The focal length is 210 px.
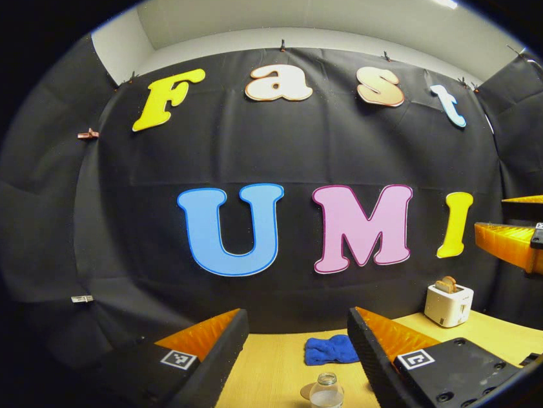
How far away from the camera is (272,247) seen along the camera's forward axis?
0.593 metres

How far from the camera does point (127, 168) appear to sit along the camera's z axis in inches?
24.69

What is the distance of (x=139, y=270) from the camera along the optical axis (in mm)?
622

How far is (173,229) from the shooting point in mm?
610

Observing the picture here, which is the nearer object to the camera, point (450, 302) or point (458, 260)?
point (450, 302)

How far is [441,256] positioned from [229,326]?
847 millimetres

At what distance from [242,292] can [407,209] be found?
0.626 meters

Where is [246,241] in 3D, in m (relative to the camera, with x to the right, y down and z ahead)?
(-0.073, 0.123, 0.600)

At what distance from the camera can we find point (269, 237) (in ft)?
1.948

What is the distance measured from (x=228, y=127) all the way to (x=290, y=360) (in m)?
0.874

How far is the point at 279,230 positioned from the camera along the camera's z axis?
601 millimetres

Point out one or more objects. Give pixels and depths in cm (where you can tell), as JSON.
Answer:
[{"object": "water bottle", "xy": [325, 397]}, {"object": "blue cloth", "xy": [329, 350], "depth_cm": 49.8}]

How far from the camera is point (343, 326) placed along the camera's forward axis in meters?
0.639

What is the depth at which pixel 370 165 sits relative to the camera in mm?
599

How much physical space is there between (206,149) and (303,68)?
19.59 inches

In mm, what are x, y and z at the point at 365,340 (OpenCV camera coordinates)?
(50, 86, 84)
